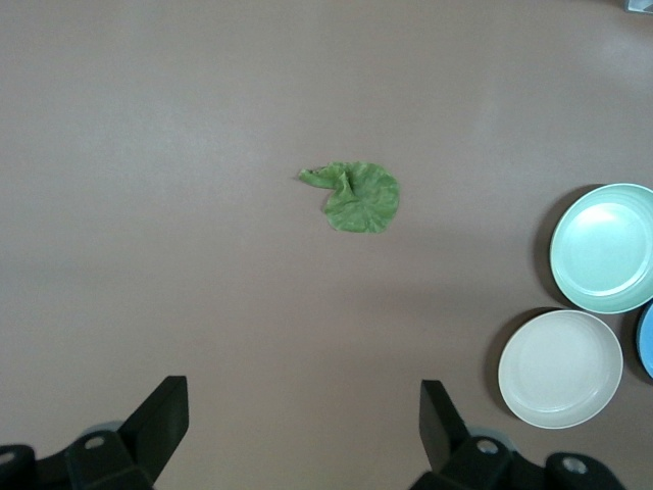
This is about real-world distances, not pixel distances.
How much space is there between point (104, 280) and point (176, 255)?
0.12m

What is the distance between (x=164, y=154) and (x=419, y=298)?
0.44 meters

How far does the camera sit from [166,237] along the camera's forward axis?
58.9 cm

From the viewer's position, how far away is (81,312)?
23.70 inches

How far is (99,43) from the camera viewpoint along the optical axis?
21.49 inches

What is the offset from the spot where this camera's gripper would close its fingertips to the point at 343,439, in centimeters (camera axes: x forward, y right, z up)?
(48.3, 3.3, -25.0)

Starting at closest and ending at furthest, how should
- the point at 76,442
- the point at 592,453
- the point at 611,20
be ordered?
1. the point at 76,442
2. the point at 611,20
3. the point at 592,453

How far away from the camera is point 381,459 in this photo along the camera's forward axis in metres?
0.66

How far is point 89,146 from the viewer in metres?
0.57

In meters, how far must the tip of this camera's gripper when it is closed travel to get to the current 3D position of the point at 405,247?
0.46

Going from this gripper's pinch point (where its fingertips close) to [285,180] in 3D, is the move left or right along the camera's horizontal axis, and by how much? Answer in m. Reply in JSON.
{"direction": "left", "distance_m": 0.055}

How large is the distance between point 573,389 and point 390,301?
33.7 cm

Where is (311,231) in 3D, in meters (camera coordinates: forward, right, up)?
(0.595, -0.027, 0.027)

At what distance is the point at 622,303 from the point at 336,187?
476 mm

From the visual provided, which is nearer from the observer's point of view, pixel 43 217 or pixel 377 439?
pixel 43 217

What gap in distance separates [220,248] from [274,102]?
0.23 m

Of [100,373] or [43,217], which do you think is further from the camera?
[100,373]

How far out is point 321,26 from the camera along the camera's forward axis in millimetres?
552

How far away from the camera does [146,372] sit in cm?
62.0

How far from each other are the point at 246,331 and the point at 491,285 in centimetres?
38.8

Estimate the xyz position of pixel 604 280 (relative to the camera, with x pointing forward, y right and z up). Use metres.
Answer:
(0.609, 0.427, -0.048)

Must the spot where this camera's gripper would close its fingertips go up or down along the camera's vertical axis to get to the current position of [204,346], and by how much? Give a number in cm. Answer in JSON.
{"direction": "down", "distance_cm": 9.0}

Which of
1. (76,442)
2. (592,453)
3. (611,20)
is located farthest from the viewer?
(592,453)

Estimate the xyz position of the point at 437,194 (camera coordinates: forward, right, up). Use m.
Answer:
(0.592, 0.161, 0.082)

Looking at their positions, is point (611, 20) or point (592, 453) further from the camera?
point (592, 453)

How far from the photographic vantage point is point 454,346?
0.63 meters

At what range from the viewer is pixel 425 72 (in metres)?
0.56
